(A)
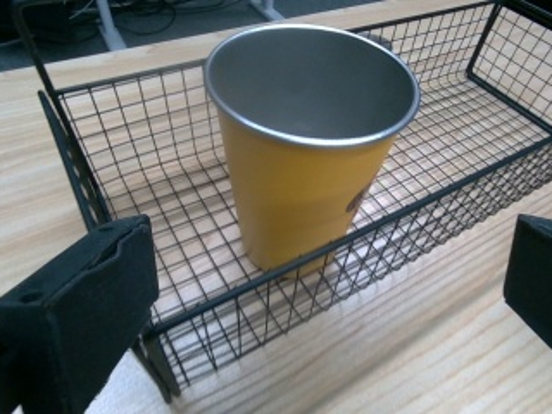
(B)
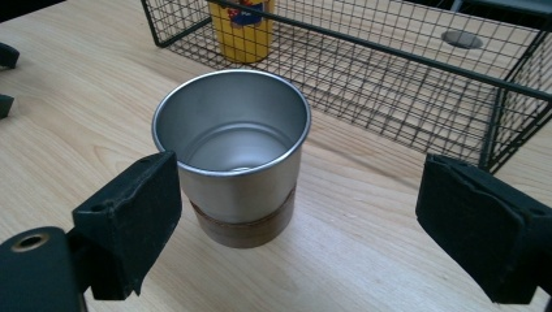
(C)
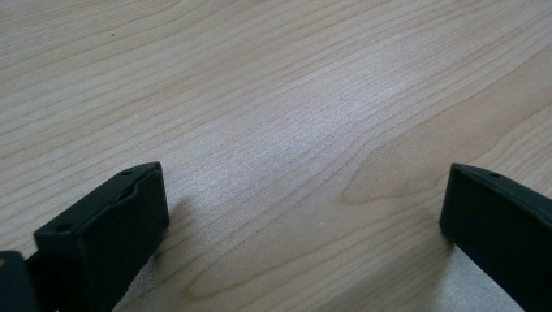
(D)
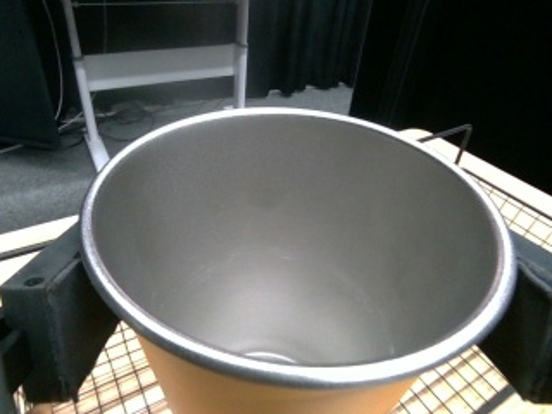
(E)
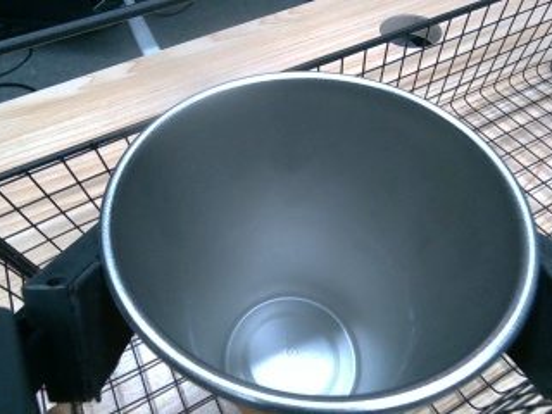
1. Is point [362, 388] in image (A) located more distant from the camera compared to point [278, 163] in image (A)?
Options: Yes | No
Yes
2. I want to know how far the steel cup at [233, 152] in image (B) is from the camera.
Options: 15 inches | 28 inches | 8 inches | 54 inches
8 inches
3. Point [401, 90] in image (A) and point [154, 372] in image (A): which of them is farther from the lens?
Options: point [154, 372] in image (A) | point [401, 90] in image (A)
point [401, 90] in image (A)
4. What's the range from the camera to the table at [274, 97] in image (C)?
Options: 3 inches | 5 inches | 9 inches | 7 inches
5 inches
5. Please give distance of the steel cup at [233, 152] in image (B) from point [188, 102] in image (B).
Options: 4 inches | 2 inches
2 inches
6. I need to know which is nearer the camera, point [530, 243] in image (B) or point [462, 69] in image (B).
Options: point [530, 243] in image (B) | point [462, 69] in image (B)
point [530, 243] in image (B)
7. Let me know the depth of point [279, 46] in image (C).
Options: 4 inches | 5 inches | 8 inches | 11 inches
5 inches
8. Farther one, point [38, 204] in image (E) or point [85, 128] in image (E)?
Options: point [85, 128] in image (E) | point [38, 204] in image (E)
point [85, 128] in image (E)
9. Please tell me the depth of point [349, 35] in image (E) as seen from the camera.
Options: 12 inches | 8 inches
12 inches
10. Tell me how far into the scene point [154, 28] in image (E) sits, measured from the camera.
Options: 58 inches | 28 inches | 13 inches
58 inches
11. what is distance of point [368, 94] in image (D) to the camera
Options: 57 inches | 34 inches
57 inches
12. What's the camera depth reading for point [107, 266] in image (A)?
3 inches.
